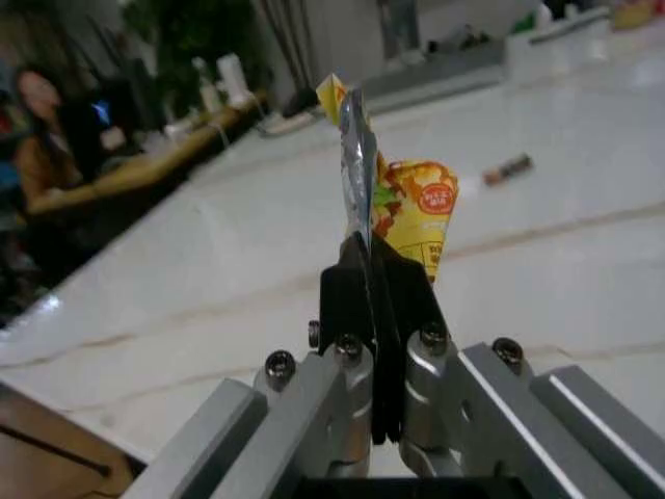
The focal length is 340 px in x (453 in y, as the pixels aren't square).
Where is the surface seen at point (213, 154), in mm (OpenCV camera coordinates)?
(-477, -300, 1382)

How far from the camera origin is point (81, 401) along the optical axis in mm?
302

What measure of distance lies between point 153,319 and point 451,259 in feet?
1.001

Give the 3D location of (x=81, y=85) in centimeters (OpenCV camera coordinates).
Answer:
(-218.8, -109.8, 293.9)

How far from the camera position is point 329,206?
404 millimetres

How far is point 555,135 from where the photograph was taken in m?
0.337

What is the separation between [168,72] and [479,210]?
2.699 m

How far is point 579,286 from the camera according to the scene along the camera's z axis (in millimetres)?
204

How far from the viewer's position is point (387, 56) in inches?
70.55

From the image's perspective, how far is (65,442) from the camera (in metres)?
1.545

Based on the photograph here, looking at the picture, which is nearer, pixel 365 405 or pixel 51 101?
pixel 365 405

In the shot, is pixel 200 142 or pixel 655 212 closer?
pixel 655 212

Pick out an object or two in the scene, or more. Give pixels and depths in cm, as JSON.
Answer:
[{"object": "yellowish wrapper", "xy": [400, 202], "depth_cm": 15.6}]

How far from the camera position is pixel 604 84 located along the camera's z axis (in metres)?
0.379

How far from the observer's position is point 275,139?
73.7cm

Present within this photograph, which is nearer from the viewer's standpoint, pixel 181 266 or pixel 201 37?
pixel 181 266

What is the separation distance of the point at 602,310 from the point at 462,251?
0.309 feet

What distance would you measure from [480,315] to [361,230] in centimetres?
12.2
